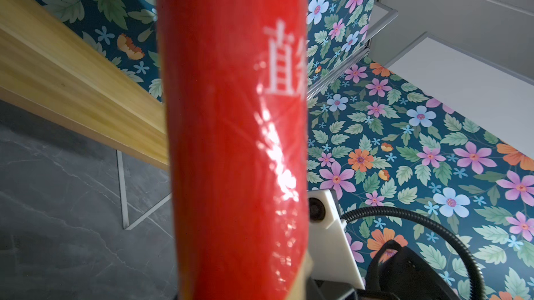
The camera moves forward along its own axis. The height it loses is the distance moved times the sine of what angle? 1 degree
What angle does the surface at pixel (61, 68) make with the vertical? 90 degrees
